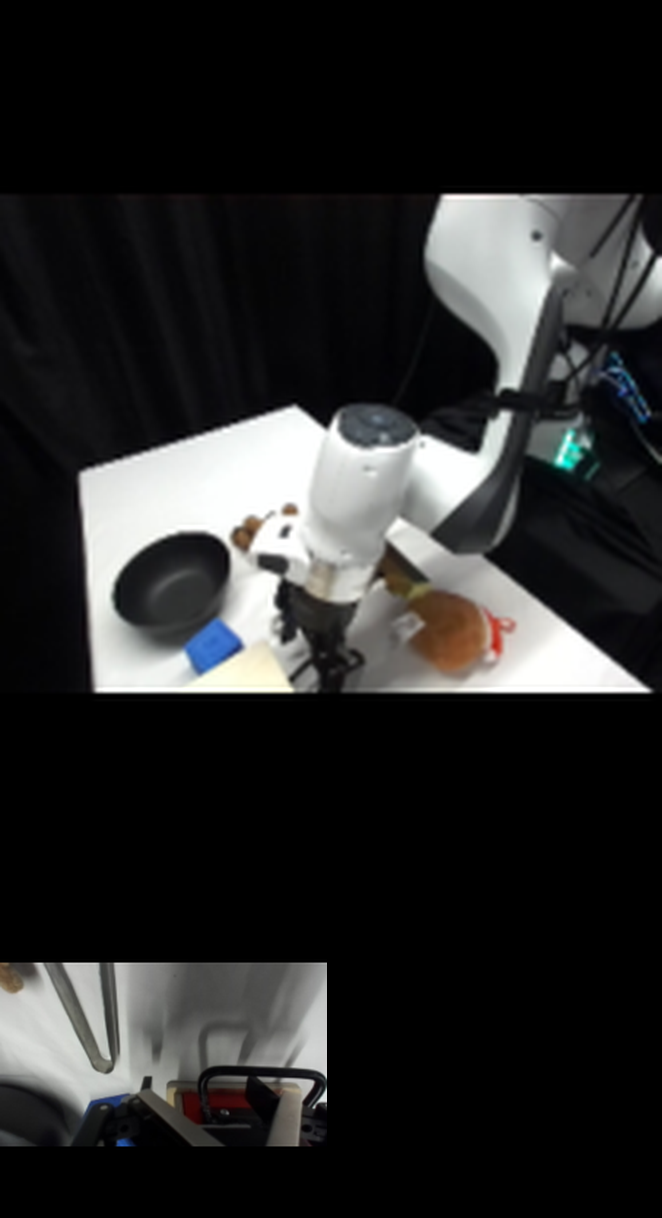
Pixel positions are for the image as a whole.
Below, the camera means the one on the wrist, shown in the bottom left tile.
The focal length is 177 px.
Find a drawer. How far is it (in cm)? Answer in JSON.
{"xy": [292, 1103], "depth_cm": 9.5}
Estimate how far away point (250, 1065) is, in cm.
18.7
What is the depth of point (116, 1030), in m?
0.166
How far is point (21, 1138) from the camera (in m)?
0.159
